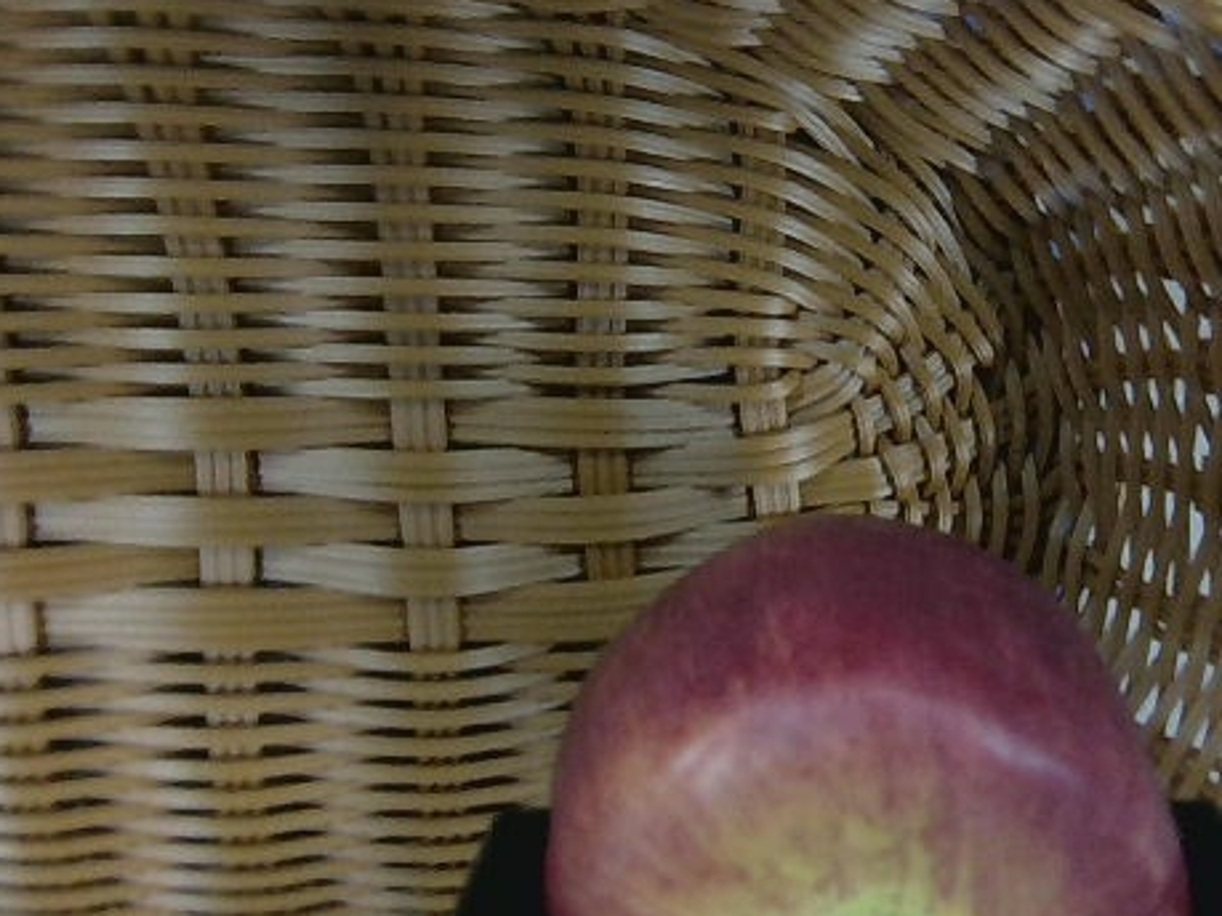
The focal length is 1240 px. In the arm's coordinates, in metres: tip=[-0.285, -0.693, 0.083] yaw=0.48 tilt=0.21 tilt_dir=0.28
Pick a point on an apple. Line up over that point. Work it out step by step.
Apple: at (863, 816)
Where the gripper would land: (850, 856)
Offset right in the image: about -0.010 m
Offset up in the image: about 0.027 m
Image right, in the arm's axes = (cos(yaw), sin(yaw)) = (cos(0.48), sin(0.48)) = (0.887, 0.462)
Image up, in the arm's axes = (-sin(yaw), cos(yaw)) = (-0.462, 0.887)
Move = offset right * image right + offset up * image up = -0.010 * (0.887, 0.462) + 0.027 * (-0.462, 0.887) = (-0.021, 0.019) m
Target = tip + move = (-0.285, -0.693) + (-0.021, 0.019) = (-0.306, -0.674) m
Distance to move = sqrt((-0.021)^2 + 0.019^2) = 0.028 m
Lined up to begin with (within 0.02 m)? 0.028 >= 0.02, so no
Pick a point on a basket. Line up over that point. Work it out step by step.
Basket: at (467, 195)
Where the gripper would land: (850, 856)
Offset right in the image: about -0.045 m
Offset up in the image: about 0.087 m
Image right, in the arm's axes = (cos(yaw), sin(yaw)) = (cos(0.48), sin(0.48)) = (0.887, 0.462)
Image up, in the arm's axes = (-sin(yaw), cos(yaw)) = (-0.462, 0.887)
Move = offset right * image right + offset up * image up = -0.045 * (0.887, 0.462) + 0.087 * (-0.462, 0.887) = (-0.080, 0.056) m
Target = tip + move = (-0.285, -0.693) + (-0.080, 0.056) = (-0.365, -0.637) m
Distance to move = sqrt((-0.080)^2 + 0.056^2) = 0.098 m
Lined up to begin with (within 0.02 m)? 0.098 >= 0.02, so no
